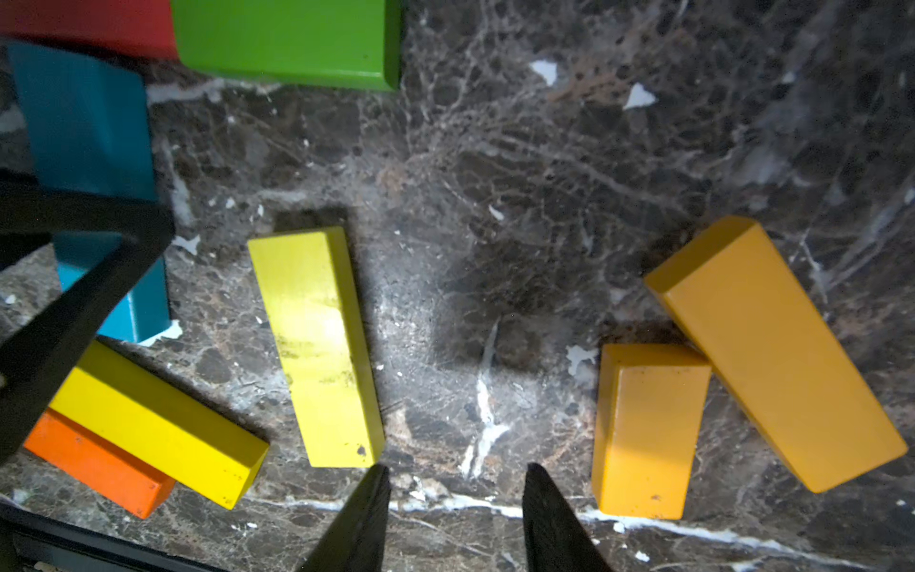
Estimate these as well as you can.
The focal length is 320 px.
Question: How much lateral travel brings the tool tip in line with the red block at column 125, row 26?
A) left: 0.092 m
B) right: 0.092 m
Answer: A)

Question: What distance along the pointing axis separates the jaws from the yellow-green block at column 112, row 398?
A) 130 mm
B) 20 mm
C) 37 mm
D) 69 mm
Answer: C)

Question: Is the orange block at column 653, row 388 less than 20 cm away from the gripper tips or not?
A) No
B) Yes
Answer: B)

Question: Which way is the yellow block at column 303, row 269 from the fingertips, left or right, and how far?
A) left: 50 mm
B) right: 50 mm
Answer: A)

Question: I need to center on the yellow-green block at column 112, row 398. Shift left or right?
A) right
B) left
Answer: B)

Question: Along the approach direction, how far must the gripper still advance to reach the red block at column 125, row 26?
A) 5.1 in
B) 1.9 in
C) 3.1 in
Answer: B)

